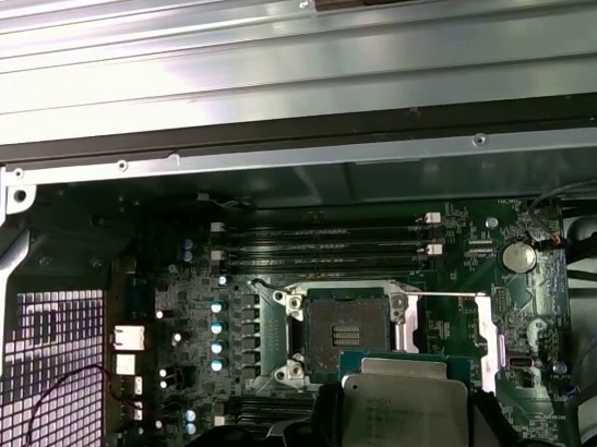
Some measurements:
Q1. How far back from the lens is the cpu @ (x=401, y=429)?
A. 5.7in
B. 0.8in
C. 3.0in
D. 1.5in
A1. A

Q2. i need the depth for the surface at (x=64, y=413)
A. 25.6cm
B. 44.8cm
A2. A

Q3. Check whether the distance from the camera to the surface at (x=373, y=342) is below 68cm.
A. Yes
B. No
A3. A

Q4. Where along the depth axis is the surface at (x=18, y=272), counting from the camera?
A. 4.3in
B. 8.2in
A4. B

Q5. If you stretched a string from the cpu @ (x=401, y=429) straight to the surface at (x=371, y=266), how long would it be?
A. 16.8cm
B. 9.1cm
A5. A

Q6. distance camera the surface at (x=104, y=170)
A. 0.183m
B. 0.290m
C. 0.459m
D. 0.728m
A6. A

